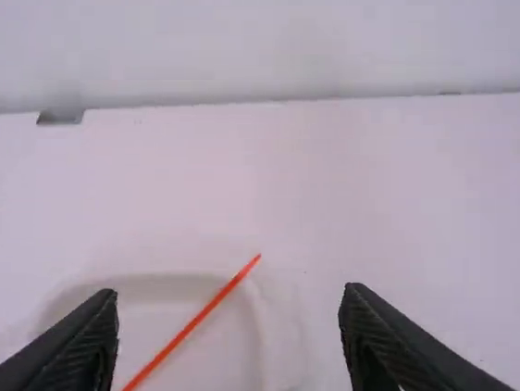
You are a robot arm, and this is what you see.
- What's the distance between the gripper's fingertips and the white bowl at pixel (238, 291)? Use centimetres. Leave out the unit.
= 23.9
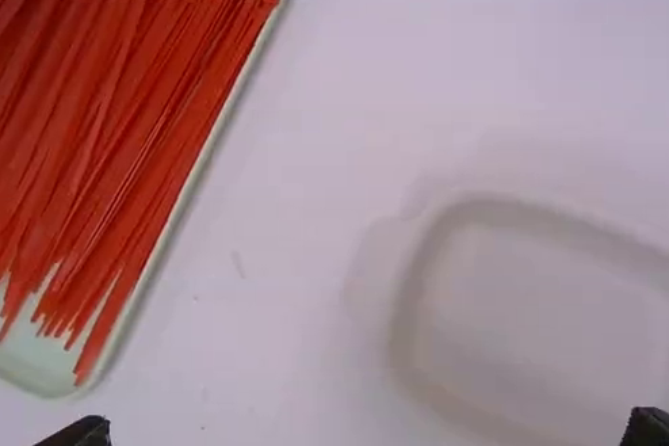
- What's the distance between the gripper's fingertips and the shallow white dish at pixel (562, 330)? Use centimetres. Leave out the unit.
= 25.5
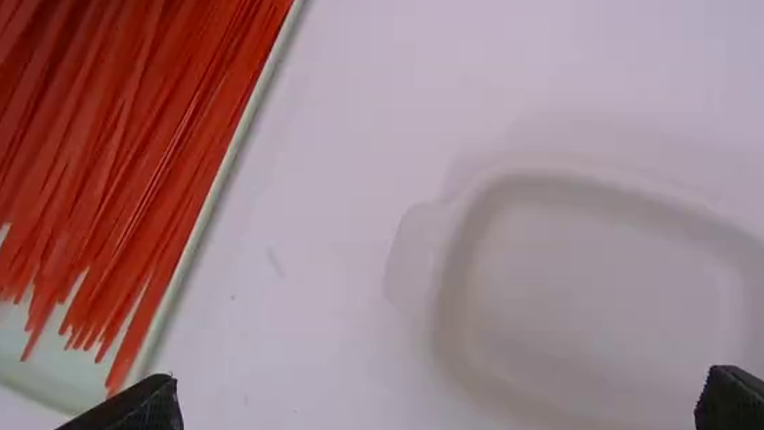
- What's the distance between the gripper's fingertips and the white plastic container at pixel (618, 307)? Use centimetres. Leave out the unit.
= 24.0
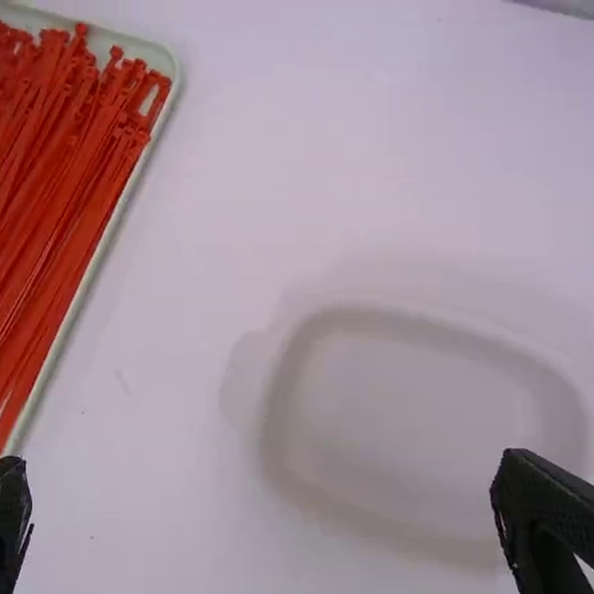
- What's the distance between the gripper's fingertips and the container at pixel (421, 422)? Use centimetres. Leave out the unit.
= 24.6
